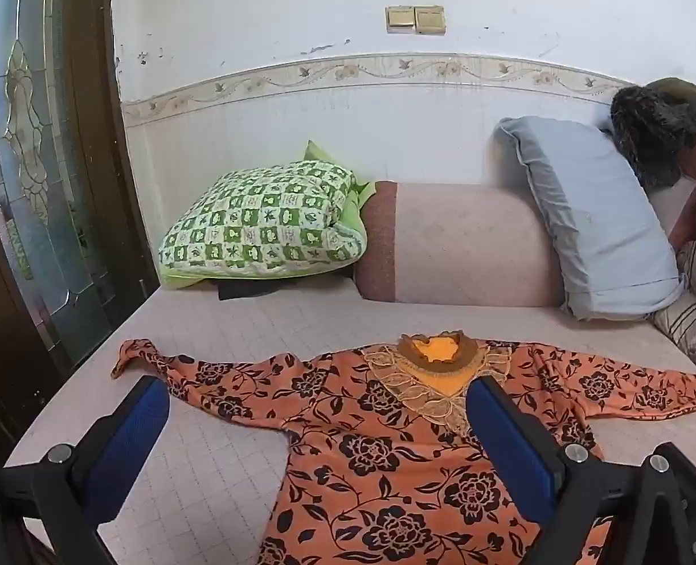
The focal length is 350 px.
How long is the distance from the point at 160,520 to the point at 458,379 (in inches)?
19.26

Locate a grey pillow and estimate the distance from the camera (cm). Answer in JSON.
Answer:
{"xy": [596, 217], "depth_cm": 62.7}

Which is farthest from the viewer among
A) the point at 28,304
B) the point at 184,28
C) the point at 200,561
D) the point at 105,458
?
the point at 184,28

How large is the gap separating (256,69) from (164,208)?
2.035 ft

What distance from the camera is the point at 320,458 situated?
39.3 cm

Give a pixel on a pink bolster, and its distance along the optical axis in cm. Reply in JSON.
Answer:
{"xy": [459, 245], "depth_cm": 75.9}

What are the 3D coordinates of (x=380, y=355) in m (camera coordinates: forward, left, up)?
(0.584, -0.057, -0.124)

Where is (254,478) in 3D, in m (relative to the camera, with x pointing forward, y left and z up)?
(0.389, 0.115, -0.254)

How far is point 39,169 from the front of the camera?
0.664 meters

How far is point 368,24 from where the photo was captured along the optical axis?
2.639ft

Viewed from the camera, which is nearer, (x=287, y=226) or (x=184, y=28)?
(x=287, y=226)

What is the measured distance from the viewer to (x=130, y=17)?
82.1cm

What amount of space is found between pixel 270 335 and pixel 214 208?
32.3 cm

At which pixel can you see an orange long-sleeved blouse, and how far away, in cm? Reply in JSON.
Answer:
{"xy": [391, 479], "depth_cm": 36.6}

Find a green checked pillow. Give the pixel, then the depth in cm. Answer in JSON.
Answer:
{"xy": [260, 222], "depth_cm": 68.6}

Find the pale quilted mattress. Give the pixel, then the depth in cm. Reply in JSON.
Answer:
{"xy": [215, 462], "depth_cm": 40.7}

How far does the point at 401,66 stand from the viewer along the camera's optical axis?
849 mm

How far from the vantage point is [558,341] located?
2.044ft

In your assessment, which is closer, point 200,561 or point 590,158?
point 200,561

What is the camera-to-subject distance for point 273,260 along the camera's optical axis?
70.4cm

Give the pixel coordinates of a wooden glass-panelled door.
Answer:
(15, 143)

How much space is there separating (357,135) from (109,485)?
101.9 centimetres

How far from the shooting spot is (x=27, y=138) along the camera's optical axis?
23.56 inches
